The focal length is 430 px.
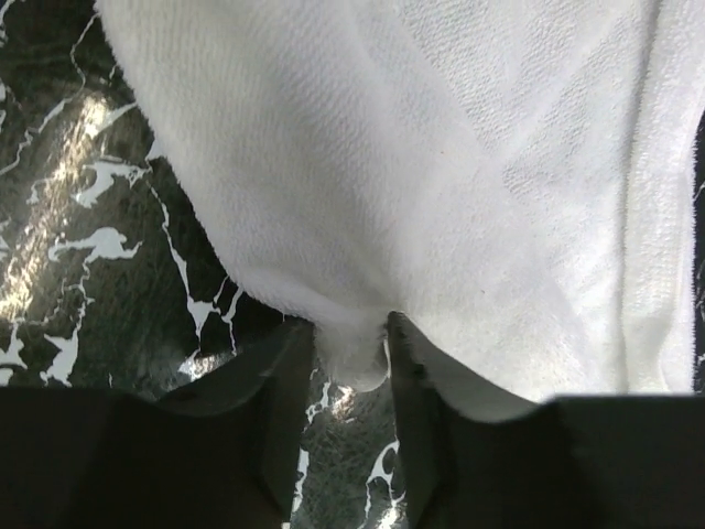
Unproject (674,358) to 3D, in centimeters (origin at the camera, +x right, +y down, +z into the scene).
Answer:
(16.4, 4.6, 21.7)

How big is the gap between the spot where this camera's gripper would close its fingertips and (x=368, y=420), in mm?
52

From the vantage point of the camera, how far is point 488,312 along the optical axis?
170 mm

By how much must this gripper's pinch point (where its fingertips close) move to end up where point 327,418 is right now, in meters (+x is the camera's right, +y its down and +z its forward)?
(-0.009, 0.040, 0.020)

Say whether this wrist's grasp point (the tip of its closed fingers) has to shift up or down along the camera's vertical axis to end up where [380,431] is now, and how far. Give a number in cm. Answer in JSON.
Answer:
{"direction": "down", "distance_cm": 4.9}

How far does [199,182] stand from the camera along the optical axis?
12.2 centimetres

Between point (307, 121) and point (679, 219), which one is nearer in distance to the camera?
point (307, 121)

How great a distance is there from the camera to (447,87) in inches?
5.49

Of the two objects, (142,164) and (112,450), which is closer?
(112,450)

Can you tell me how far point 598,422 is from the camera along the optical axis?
0.106 feet

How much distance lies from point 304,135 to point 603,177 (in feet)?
0.42

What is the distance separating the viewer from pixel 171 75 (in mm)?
109

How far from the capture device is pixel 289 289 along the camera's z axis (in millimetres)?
138

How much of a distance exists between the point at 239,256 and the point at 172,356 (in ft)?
0.14

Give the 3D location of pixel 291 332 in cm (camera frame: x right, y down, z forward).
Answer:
(-1.7, 1.8, 11.8)

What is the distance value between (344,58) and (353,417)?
0.13 metres

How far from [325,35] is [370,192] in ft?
0.14

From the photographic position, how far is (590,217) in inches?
7.06

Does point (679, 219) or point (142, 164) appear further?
point (679, 219)

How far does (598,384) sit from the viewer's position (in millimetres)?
212

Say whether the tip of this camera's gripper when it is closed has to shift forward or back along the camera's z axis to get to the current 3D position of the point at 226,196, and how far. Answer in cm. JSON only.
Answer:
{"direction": "back", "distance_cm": 2.5}

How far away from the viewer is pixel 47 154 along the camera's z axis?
0.367 ft

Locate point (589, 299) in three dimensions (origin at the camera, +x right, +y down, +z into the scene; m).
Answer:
(0.108, 0.014, 0.195)

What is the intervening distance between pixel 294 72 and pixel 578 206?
127mm

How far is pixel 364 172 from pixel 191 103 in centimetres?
5.1

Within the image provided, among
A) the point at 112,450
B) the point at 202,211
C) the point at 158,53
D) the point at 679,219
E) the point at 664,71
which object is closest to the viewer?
the point at 112,450

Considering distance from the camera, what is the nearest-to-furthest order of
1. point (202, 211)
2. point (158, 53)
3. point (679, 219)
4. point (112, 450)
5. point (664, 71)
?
1. point (112, 450)
2. point (158, 53)
3. point (202, 211)
4. point (664, 71)
5. point (679, 219)
